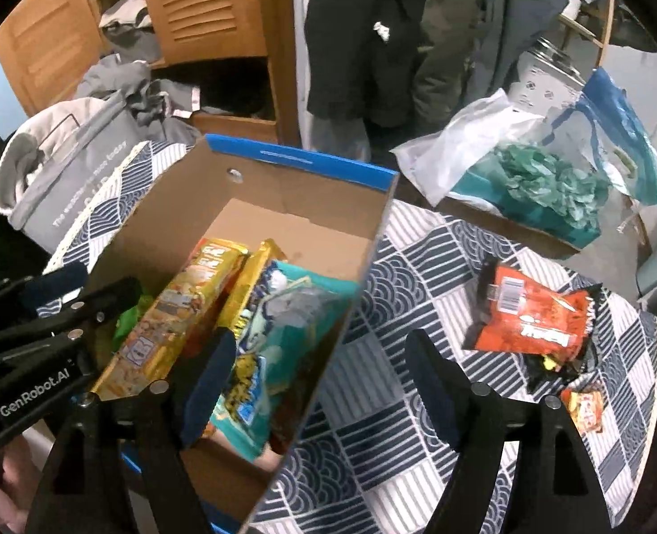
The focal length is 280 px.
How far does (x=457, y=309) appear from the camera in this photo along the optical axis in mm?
278

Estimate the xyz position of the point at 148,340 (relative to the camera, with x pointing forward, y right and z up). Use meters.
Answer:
(0.171, -0.136, -0.056)

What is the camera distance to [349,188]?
26.4cm

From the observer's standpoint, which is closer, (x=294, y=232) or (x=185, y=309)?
(x=185, y=309)

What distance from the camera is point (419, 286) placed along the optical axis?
0.281 meters

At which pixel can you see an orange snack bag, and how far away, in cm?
(532, 321), 20.3 cm

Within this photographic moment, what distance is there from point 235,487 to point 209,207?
1.060 feet

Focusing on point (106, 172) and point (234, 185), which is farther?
point (106, 172)

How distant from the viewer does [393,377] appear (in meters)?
0.242

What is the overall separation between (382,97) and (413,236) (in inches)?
12.25

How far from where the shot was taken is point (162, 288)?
0.291 meters

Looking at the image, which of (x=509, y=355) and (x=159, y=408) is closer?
(x=159, y=408)

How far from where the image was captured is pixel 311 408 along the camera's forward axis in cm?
14.5

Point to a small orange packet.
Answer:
[586,409]

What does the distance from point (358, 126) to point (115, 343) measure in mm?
740

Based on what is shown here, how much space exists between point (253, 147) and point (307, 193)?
79 mm

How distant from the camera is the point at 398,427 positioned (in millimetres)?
221

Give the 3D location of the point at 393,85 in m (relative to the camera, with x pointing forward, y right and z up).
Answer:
(0.418, 0.123, 0.333)

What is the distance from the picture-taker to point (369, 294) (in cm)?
29.3
